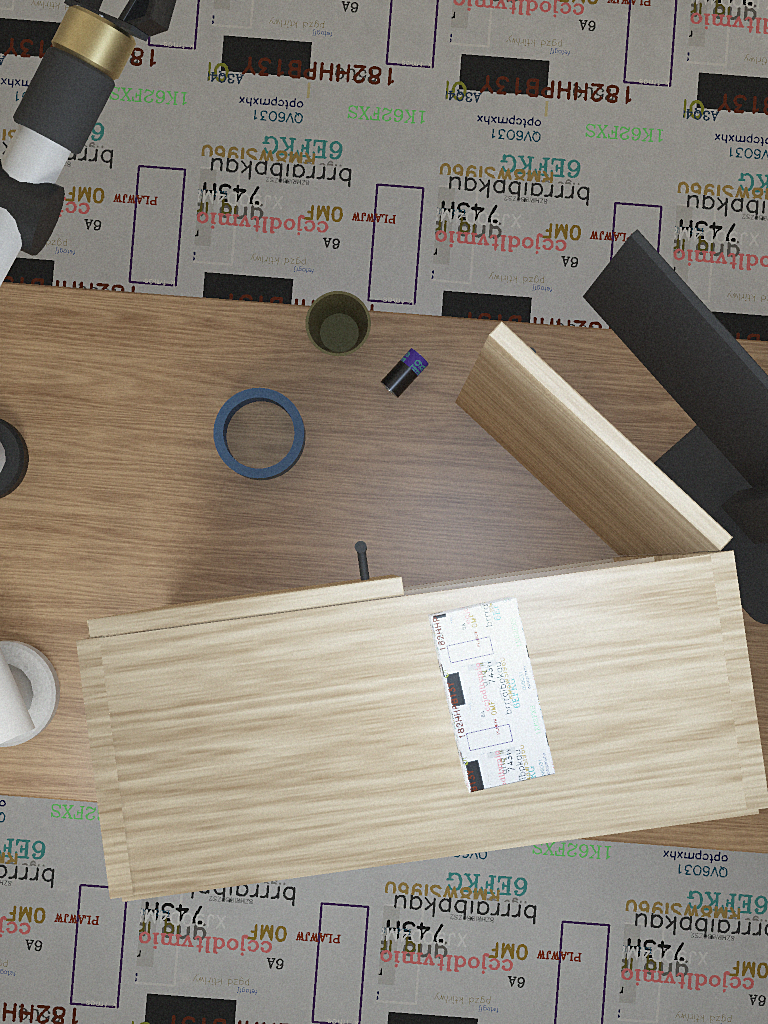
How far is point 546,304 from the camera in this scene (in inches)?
113.83

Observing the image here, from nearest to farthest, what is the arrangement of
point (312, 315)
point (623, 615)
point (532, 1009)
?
point (623, 615), point (312, 315), point (532, 1009)

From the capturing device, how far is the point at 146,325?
2044mm

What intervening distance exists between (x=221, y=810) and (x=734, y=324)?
5.524ft

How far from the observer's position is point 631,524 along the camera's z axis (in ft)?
5.687

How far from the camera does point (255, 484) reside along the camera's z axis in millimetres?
2039

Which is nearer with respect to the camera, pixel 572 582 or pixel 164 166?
pixel 572 582

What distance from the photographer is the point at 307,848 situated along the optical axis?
1435 mm

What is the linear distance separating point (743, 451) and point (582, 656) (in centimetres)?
50.3

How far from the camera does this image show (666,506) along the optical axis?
1473 millimetres

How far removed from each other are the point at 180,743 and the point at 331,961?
1513 mm

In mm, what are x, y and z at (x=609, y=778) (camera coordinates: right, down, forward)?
(173, 205, 1438)

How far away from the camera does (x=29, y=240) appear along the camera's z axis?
5.669 ft

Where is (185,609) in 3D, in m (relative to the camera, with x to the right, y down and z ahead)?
(-0.153, 0.075, 1.440)

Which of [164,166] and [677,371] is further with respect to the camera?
[164,166]

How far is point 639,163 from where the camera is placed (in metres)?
2.899

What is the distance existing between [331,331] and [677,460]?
1.317 feet
